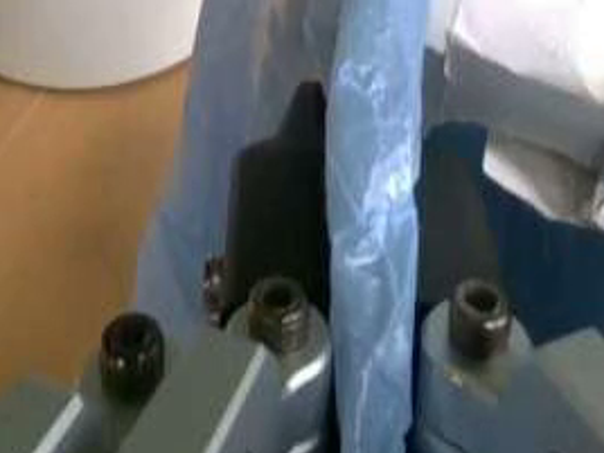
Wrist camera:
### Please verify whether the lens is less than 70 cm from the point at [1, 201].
yes

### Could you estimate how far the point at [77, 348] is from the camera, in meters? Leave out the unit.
0.484

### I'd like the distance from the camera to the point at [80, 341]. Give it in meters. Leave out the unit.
0.486

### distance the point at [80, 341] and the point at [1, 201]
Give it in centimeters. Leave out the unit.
10.2

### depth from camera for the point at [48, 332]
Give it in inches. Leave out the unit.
19.1

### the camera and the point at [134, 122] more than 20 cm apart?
yes

